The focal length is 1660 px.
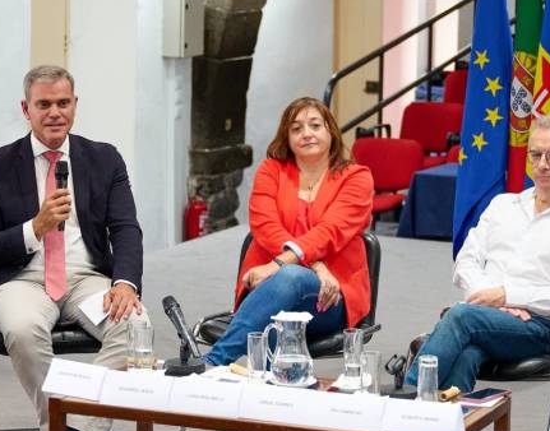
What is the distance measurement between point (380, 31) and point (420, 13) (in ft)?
3.86

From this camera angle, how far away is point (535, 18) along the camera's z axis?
630cm

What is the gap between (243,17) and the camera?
34.2 ft

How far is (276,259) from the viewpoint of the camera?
5.10 meters

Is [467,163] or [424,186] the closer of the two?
[467,163]

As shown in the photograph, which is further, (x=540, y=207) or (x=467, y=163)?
(x=467, y=163)

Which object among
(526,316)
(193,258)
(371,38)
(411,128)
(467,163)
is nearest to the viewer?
(526,316)

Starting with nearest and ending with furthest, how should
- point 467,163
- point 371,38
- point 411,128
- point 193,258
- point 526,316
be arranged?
point 526,316
point 467,163
point 193,258
point 411,128
point 371,38

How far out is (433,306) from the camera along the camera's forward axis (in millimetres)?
7134

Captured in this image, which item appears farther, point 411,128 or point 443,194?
point 411,128

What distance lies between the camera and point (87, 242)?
501cm

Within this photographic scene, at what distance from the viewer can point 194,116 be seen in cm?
1039

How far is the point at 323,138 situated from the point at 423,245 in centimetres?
369

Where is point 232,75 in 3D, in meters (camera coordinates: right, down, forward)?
(-0.26, -0.88, 10.50)

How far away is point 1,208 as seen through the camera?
4.96m

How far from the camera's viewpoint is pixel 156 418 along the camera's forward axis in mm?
4026

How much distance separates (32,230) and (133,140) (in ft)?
16.2

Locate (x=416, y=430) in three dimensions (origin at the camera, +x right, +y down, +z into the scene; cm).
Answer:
(33, 50, 383)

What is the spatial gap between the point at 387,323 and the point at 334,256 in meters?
1.78

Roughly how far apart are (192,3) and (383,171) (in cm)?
155

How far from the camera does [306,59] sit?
1222 cm

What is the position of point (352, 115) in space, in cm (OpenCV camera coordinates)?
(63, -81, 1358)

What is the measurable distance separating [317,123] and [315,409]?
4.52 feet
